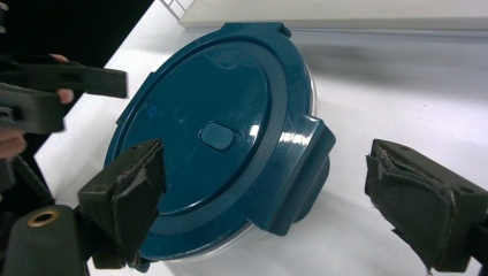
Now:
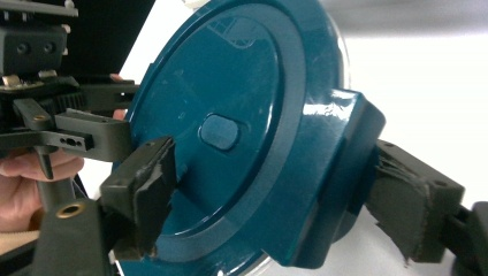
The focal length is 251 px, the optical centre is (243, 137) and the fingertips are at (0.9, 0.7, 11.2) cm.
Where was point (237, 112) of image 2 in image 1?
[233, 122]
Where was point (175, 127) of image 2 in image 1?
[176, 129]
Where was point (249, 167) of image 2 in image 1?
[239, 164]
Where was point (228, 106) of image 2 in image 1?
[226, 117]
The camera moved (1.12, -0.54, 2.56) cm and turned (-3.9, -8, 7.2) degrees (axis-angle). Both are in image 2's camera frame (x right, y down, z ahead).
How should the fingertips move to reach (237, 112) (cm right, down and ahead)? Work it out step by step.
Match in image 1: (233, 122)
Lens distortion: small
Corrected for the turn = (233, 122) rotated by (3.9, 8, -7.2) degrees = (265, 104)
Parallax in x = 265 - 237 = 28 px
Pixels from centre = 265 - 243 = 22 px
Depth = (focal length · move right - pixels from centre · move ahead) / parallax = (251 · 1.12 - 22 · 2.56) / 28 = (281.12 - 56.32) / 28 = 224.8 / 28 = 8.0 cm
Right of the camera = (x - centre x) · depth / focal length = (237 - 243) · 8.0 / 251 = -0.2 cm
Down from the camera = (y - centre y) · depth / focal length = (112 - 137) · 8.0 / 251 = -0.8 cm
Offset = (right, down, depth) - fingertips = (-0.2, -0.8, 8.0) - (0.9, 0.7, 11.2) = (-1.1, -1.5, -3.2) cm
Between the fingers? no
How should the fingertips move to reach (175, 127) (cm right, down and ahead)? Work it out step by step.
Match in image 1: (176, 129)
Lens distortion: small
Corrected for the turn = (176, 129) rotated by (3.9, 8, -7.2) degrees = (211, 118)
Parallax in x = 211 - 175 = 36 px
Pixels from centre = 211 - 243 = -32 px
Depth = (focal length · move right - pixels from centre · move ahead) / parallax = (251 · 1.12 - (-32) · 2.56) / 36 = (281.12 - (-81.92)) / 36 = 363.04 / 36 = 10.1 cm
Right of the camera = (x - centre x) · depth / focal length = (175 - 243) · 10.1 / 251 = -2.7 cm
Down from the camera = (y - centre y) · depth / focal length = (127 - 137) · 10.1 / 251 = -0.4 cm
Offset = (right, down, depth) - fingertips = (-2.7, -0.4, 10.1) - (0.9, 0.7, 11.2) = (-3.6, -1.1, -1.1) cm
Between the fingers? maybe
